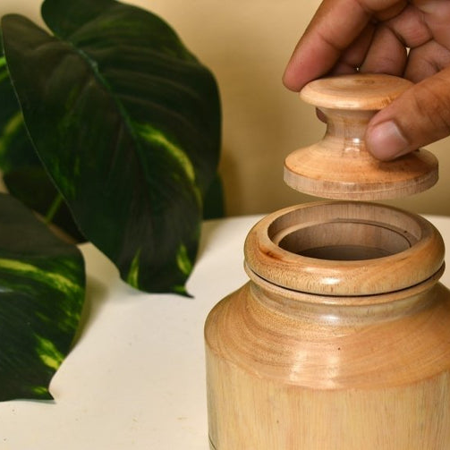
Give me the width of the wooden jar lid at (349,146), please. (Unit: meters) About 0.059m.
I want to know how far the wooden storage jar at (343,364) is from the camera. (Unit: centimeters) About 55.1cm.
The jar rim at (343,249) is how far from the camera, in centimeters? About 61.3cm.
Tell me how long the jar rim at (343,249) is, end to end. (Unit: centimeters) About 7.7cm.
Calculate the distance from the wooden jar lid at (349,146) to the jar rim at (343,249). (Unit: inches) About 2.1in.
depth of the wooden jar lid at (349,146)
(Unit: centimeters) About 57.5cm.
